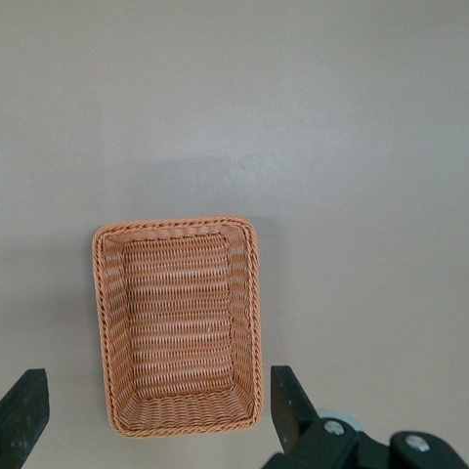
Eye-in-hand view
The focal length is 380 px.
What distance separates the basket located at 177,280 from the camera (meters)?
0.623 meters
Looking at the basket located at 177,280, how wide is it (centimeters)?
23.8 centimeters
